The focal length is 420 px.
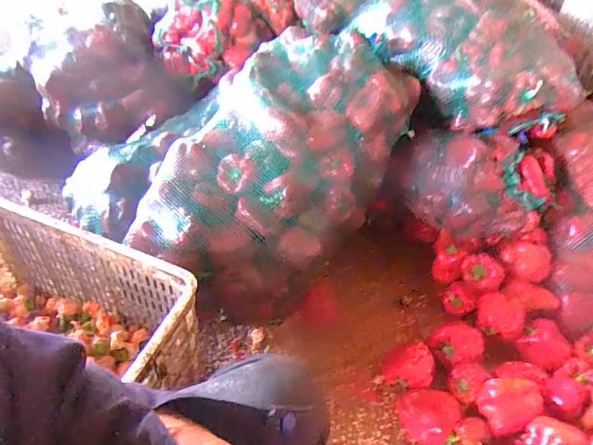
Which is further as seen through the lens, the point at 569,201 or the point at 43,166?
the point at 43,166

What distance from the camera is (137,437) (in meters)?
0.314

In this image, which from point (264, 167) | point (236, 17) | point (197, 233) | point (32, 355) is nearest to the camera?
point (32, 355)

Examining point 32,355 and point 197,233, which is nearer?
point 32,355

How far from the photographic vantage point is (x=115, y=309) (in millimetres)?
908

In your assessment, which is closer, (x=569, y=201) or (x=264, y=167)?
(x=264, y=167)

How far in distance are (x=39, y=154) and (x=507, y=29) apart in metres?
1.378

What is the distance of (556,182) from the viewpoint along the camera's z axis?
1.122 meters

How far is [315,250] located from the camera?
93.5 cm

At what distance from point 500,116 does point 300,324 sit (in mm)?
711

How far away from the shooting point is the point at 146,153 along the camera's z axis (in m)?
1.080

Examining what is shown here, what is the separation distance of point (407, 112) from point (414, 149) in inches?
6.29

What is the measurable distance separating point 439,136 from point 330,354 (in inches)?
25.42

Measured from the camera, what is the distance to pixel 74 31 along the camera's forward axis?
3.918 ft

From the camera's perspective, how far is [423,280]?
1116mm

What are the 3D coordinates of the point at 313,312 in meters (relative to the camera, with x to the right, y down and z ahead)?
(0.039, 0.210, 0.979)

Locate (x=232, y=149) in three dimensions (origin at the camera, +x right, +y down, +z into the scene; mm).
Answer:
(-138, -159, 913)

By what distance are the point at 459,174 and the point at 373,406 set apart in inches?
23.23

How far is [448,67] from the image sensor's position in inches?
43.52

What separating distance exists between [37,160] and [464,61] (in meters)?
1.276

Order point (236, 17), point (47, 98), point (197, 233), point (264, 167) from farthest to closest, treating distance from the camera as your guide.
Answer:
point (236, 17), point (47, 98), point (264, 167), point (197, 233)

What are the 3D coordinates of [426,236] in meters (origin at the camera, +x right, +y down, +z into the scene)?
(0.358, 0.038, 1.158)

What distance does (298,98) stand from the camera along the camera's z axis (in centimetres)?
96.4
